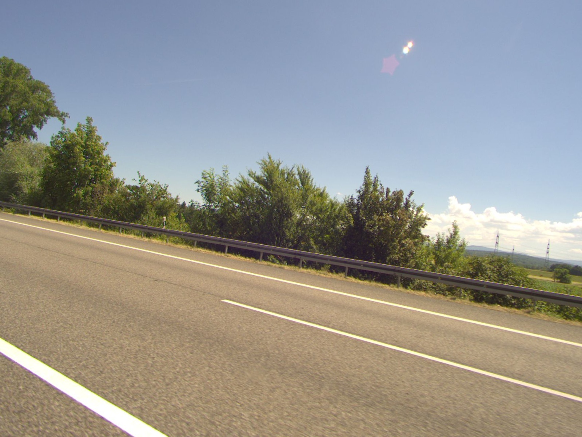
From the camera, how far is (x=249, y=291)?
27.5 feet

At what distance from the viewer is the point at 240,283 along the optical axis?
9278 mm

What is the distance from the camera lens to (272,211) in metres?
18.2

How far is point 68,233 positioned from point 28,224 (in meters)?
5.12

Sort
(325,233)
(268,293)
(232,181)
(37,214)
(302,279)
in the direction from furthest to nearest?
(37,214) → (232,181) → (325,233) → (302,279) → (268,293)

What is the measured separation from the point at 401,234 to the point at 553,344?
892 cm

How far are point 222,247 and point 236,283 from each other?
1117 cm

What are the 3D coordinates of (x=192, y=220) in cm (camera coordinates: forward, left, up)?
(2002, 549, -10)

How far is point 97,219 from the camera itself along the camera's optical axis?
2598 cm

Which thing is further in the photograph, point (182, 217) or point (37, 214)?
point (37, 214)

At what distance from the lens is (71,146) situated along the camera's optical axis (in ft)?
91.6

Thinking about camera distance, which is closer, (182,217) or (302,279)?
(302,279)

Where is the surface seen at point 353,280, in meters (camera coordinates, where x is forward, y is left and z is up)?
(13.12, -2.31, -2.19)

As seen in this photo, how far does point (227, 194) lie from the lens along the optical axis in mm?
19366

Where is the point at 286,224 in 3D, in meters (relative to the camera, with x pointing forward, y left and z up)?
(17.90, 0.24, -0.31)

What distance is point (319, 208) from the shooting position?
18.2 metres

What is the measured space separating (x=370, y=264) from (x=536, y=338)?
6.10 metres

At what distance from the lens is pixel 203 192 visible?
20.2 meters

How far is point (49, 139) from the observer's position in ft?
93.5

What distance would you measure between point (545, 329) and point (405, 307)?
3.26 m

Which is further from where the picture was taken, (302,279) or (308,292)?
(302,279)

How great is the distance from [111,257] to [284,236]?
8990 millimetres

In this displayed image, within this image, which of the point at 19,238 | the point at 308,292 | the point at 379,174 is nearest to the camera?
the point at 308,292
